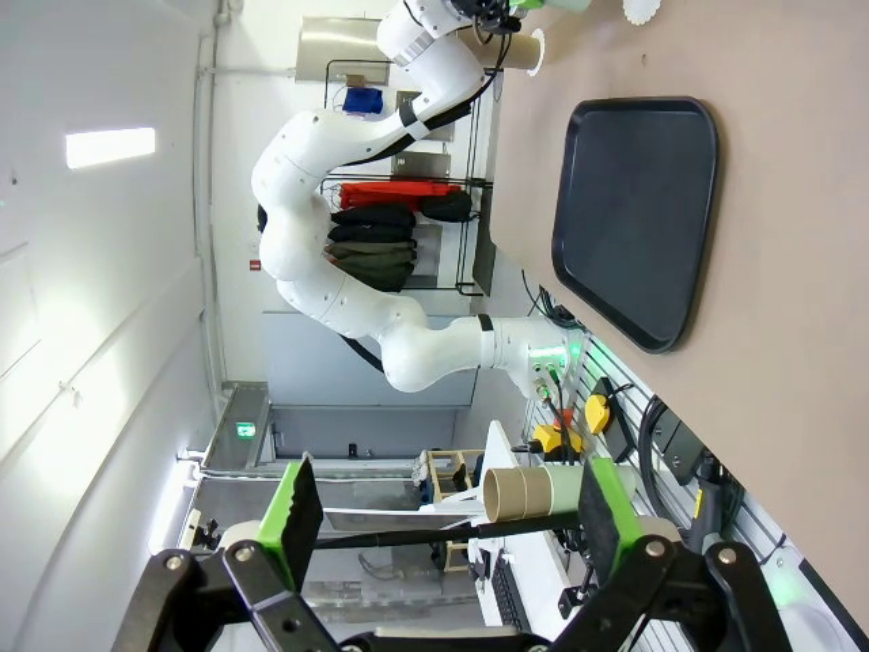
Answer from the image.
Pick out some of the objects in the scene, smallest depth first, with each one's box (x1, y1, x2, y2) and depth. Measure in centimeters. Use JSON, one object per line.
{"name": "black tray", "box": [553, 98, 718, 353], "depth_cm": 52.1}
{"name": "cardboard tube", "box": [520, 467, 553, 518], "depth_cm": 72.1}
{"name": "cardboard tube", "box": [483, 469, 525, 523], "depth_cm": 72.2}
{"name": "cardboard tube", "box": [458, 29, 542, 71], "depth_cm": 77.5}
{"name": "black keyboard", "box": [492, 558, 531, 632], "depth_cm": 119.4}
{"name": "wooden shelf", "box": [426, 450, 485, 572], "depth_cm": 307.2}
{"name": "blue cloth", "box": [344, 87, 383, 114], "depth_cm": 382.8}
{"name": "red jacket", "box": [341, 181, 462, 211], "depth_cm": 405.8}
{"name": "green exit sign", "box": [236, 422, 255, 439], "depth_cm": 498.4}

